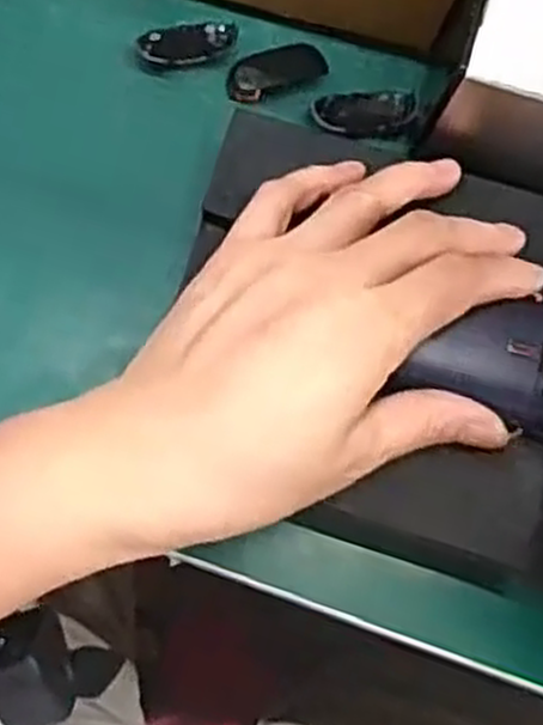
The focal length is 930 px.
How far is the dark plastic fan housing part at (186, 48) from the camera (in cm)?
40.2
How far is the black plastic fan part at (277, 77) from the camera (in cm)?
39.7
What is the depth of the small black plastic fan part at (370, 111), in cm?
38.8
